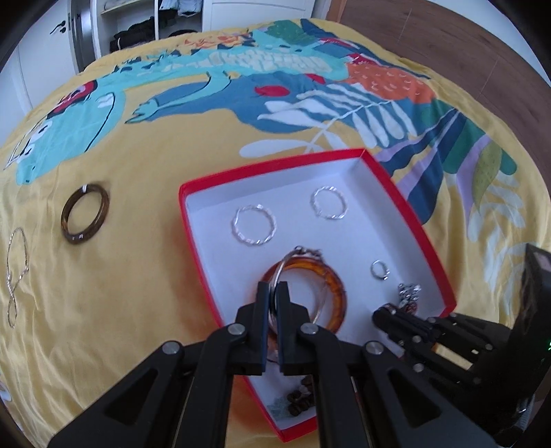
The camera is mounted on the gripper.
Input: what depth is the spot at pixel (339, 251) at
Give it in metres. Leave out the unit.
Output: 0.191
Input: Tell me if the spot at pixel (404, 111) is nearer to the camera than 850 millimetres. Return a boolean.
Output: True
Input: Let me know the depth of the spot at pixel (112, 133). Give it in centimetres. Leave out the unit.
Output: 22.8
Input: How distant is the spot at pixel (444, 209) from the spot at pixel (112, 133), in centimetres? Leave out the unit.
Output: 50.1
